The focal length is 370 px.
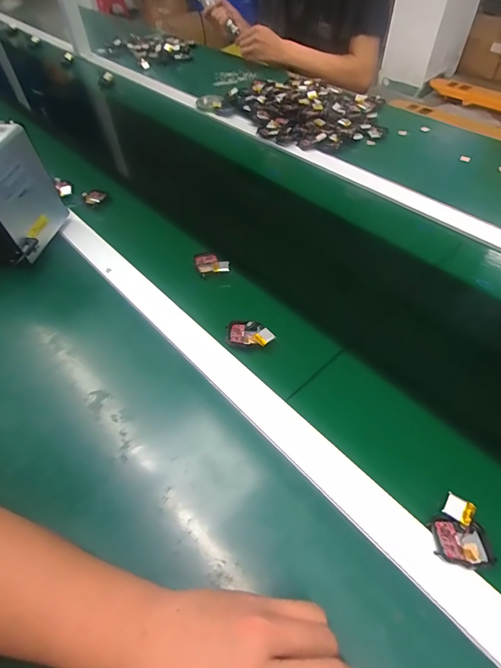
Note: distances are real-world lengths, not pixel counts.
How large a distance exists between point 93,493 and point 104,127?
48.81 inches

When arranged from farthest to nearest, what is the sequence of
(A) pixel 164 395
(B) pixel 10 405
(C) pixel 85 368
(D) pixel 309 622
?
1. (A) pixel 164 395
2. (C) pixel 85 368
3. (B) pixel 10 405
4. (D) pixel 309 622

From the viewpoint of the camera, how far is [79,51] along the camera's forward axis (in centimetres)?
106.4

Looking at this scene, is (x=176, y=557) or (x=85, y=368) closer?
(x=176, y=557)

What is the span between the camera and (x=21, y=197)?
0.496 metres

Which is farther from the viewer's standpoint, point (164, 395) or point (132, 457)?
point (164, 395)

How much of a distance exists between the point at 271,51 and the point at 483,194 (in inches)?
26.83

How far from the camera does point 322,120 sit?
2.471ft

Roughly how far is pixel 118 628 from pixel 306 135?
797 mm

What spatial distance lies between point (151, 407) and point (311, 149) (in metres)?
0.568

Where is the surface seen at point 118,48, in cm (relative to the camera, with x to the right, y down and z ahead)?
(-38.8, -84.4, 109.1)

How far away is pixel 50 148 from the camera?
2.412 feet

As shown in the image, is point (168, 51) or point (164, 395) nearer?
point (164, 395)

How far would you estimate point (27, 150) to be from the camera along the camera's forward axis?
483 mm

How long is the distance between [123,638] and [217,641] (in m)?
0.062

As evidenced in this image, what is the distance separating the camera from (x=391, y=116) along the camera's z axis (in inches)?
31.83

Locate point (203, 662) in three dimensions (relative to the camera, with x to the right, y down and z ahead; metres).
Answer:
(-0.027, 0.191, 0.215)

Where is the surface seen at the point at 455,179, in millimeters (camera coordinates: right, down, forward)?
(372, -279, 669)

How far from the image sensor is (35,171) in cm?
49.8

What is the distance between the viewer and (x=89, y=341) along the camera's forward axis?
0.458 meters

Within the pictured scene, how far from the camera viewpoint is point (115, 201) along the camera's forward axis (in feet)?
2.124

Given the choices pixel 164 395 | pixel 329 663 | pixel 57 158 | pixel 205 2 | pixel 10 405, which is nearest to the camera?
pixel 329 663

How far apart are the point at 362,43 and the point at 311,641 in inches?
46.76
